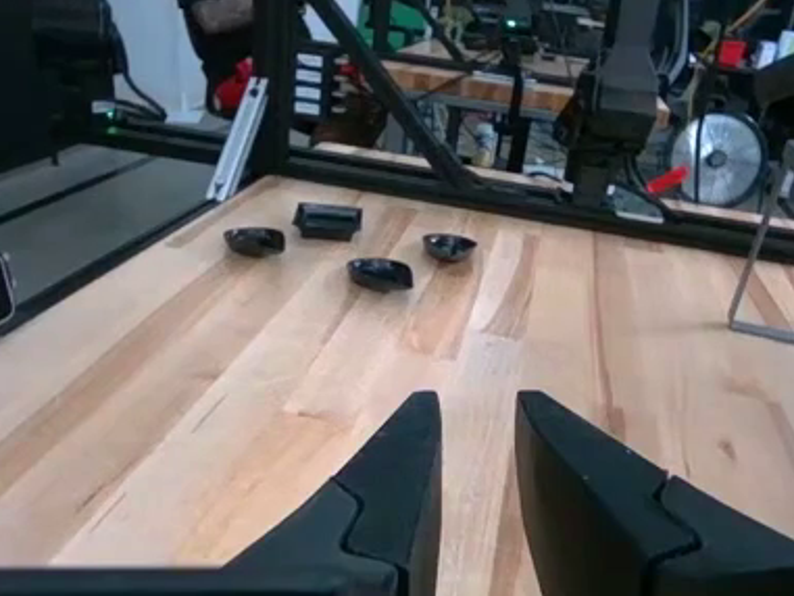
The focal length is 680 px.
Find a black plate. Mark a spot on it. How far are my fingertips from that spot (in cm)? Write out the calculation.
Where the fingertips would meet: pixel (493, 433), depth ≈ 10.9 cm
Black plate: pixel (382, 276), depth ≈ 54.0 cm
Ahead = object depth − fingertip depth = 54.0 − 10.9 = 43.1 cm
Right of the fingertips ≈ -4.6 cm
Down from the fingertips ≈ -5.2 cm
Total distance = √(ahead² + right² + down²) = √(43.1² + (-4.6)² + (-5.2)²) = 43.7 cm
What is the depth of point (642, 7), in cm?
64.3
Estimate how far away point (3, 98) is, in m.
3.15
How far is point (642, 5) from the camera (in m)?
0.64
